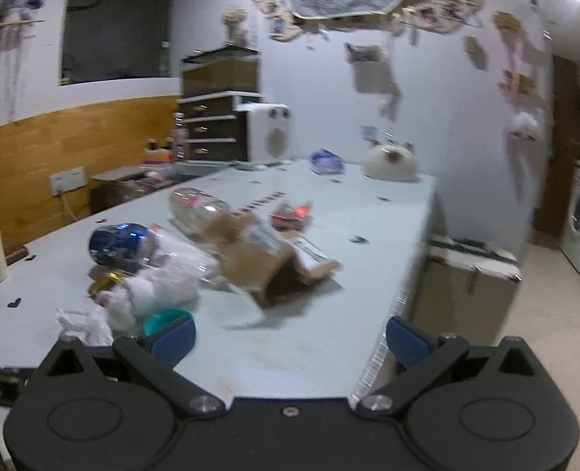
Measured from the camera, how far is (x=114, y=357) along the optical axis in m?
0.074

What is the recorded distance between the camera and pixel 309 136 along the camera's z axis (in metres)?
1.150

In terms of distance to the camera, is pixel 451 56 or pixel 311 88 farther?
pixel 311 88

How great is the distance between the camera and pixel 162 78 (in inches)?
50.68

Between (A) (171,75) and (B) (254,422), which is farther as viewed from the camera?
(A) (171,75)

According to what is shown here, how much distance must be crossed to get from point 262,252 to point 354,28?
3.394 feet

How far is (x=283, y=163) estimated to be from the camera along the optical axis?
1088 mm

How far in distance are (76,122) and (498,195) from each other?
167.9 cm

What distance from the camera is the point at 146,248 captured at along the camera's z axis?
1.116 ft

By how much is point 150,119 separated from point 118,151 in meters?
0.240

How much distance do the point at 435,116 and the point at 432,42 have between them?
279 millimetres

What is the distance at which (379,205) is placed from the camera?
24.96 inches

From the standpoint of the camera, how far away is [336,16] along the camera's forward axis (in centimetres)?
87.9

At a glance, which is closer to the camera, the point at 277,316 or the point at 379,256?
the point at 277,316

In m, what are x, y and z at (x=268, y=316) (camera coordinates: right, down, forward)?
(-0.022, 0.082, 0.291)

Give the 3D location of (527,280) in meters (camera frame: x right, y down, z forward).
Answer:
(1.694, 0.301, 1.578)

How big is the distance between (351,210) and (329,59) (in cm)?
73.8

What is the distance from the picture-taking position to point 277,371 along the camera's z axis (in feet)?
0.732

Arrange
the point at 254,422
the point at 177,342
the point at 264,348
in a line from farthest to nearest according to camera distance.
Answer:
the point at 264,348 > the point at 177,342 > the point at 254,422

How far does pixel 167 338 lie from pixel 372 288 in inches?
10.89

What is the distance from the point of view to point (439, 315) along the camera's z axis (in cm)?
88.0

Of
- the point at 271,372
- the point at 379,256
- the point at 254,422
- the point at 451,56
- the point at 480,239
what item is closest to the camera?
the point at 254,422

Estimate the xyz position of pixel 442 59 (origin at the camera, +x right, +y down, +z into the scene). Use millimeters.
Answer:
(521, -614, 780)
